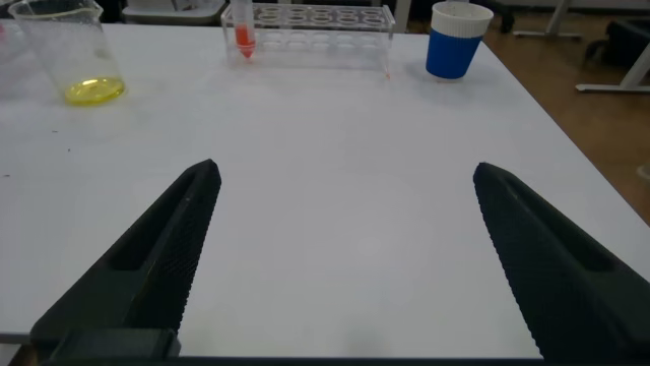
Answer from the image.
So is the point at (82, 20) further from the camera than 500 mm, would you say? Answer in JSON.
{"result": false}
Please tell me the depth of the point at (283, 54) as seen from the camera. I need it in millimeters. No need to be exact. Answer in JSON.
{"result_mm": 506}
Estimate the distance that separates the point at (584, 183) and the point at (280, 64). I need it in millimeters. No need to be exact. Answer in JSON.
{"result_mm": 417}
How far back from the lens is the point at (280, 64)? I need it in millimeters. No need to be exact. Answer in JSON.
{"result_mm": 506}
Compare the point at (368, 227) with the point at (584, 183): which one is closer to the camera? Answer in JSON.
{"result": "point at (368, 227)"}
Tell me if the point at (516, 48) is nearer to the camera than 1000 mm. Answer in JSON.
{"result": false}
